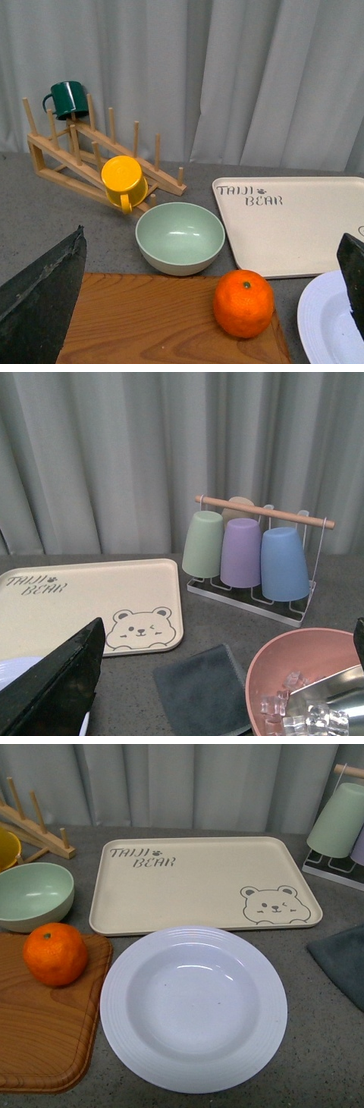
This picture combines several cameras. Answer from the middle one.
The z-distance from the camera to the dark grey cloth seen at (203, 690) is 40.6 centimeters.
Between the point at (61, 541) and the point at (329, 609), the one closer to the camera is the point at (329, 609).
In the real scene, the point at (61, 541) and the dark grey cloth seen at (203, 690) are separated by 51.2 centimeters, point to point.
